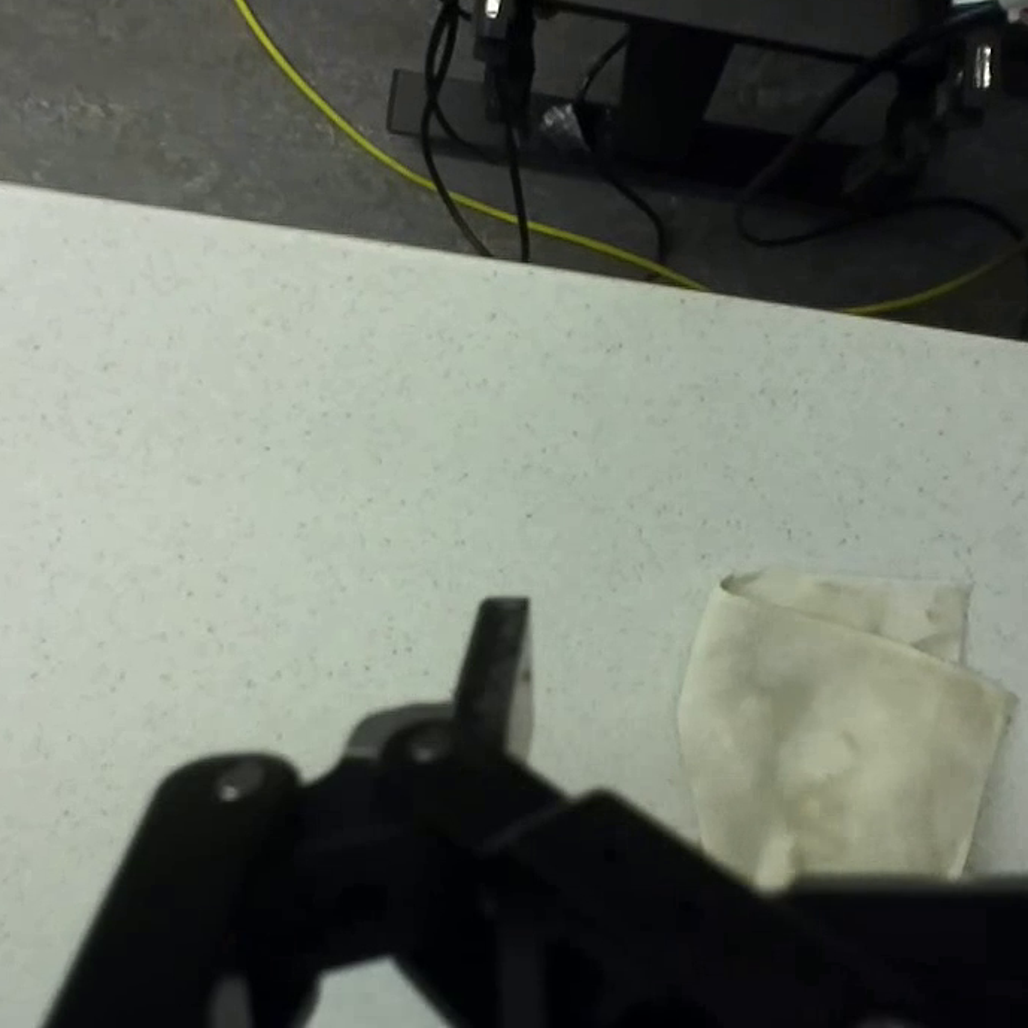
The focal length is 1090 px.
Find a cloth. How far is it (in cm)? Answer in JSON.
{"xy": [839, 719], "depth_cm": 49.9}
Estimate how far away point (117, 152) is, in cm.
133.7
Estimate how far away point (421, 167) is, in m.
1.341
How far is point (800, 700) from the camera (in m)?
0.498
